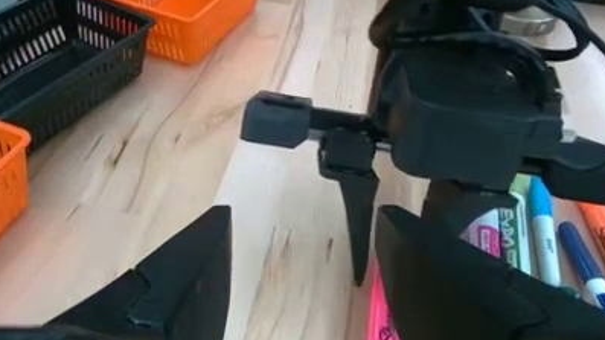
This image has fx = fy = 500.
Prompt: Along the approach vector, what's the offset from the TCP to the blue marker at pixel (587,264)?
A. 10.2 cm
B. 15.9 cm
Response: B.

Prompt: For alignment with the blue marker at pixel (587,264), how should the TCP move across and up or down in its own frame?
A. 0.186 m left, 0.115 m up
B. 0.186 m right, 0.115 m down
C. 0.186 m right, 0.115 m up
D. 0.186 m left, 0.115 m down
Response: B.

